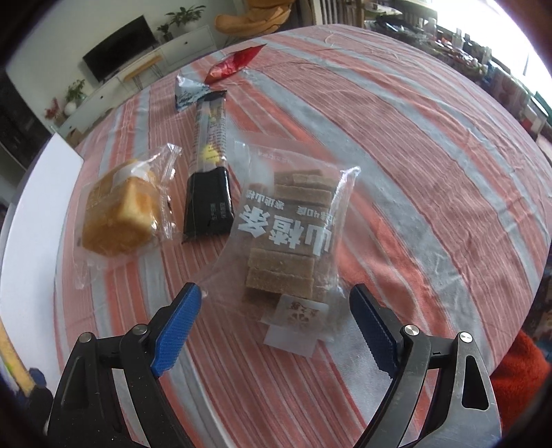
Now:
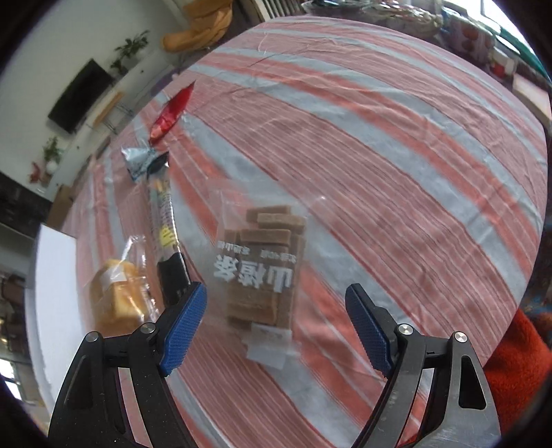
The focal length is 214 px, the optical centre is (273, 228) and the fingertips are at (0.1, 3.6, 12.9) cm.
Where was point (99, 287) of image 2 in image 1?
[107, 185]
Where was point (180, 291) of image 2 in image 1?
[215, 204]
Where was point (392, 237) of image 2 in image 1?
[445, 201]
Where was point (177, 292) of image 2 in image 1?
[211, 205]
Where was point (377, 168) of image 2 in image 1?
[432, 149]
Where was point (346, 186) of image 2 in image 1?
[407, 153]
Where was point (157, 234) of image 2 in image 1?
[201, 148]
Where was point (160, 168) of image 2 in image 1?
[217, 98]
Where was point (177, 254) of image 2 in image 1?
[221, 168]
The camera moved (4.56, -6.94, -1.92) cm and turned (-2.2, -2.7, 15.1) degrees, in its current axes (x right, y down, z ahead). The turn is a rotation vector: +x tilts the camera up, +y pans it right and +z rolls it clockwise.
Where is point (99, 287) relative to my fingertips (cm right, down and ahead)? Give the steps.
Match in image 1: (107, 185)
Lens distortion: too large to triangulate
Depth: about 16.6 cm
Right of the camera: about -18.7 cm
Down from the camera: about 6.5 cm
From the fingertips = (right, down, depth) - fingertips = (-18.7, 6.5, 16.6) - (0.1, 3.6, 12.9) = (-18.8, 2.9, 3.7) cm
Between the fingers? no
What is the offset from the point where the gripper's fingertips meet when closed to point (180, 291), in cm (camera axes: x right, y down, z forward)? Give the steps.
Match in image 1: (215, 204)
Lens distortion: too large to triangulate
Depth: about 17.5 cm
Right of the camera: about -8.4 cm
Down from the camera: about 5.7 cm
From the fingertips = (right, down, depth) - fingertips = (-8.4, 5.7, 17.5) - (0.1, 3.6, 12.9) = (-8.5, 2.1, 4.6) cm
Between the fingers? no
